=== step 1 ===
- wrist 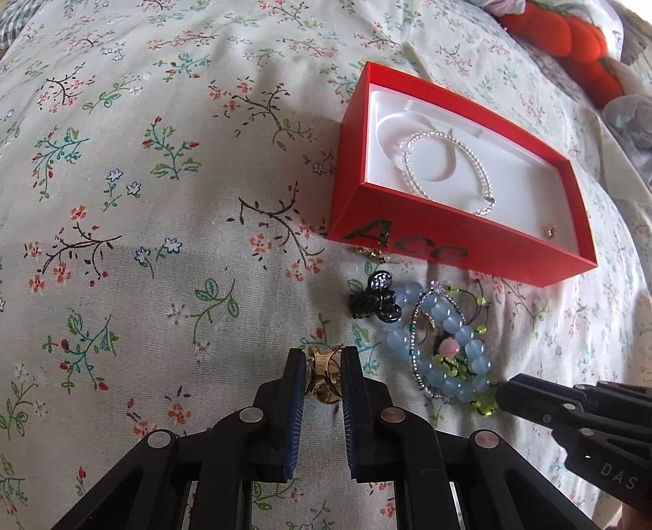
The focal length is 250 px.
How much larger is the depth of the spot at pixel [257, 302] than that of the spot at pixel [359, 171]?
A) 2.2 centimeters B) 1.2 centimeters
A
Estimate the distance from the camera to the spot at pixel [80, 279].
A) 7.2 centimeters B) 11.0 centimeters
B
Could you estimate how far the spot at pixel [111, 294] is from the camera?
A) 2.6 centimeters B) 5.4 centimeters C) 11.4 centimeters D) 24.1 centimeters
C
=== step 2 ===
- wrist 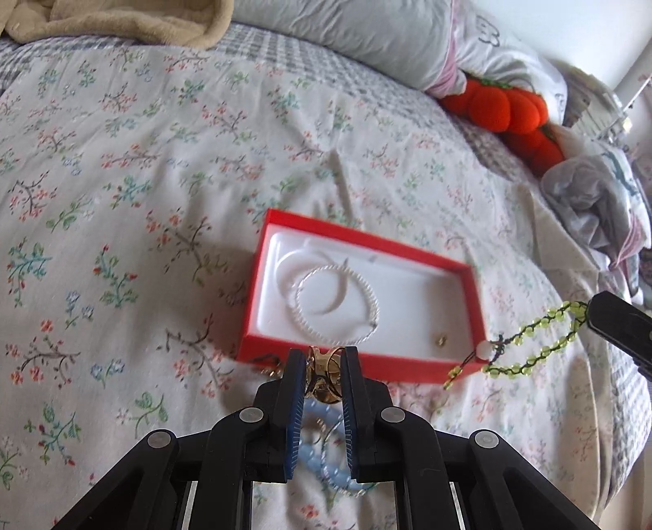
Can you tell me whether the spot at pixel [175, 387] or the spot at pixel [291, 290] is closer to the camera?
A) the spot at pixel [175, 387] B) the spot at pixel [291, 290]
A
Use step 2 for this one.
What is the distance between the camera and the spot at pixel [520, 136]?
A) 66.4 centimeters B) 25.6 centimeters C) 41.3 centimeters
A
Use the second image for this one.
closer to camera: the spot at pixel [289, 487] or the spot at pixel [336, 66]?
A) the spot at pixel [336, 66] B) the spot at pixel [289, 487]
B
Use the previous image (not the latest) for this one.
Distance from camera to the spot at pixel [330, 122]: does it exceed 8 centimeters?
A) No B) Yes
B
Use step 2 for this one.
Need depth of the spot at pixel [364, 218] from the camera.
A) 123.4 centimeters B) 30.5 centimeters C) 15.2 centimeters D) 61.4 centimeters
B
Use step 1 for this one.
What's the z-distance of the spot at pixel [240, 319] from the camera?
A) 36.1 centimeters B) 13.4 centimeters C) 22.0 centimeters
B
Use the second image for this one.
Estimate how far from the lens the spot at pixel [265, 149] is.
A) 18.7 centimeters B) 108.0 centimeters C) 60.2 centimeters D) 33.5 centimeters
D
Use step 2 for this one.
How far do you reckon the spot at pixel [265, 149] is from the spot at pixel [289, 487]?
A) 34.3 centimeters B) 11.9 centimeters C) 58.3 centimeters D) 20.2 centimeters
A
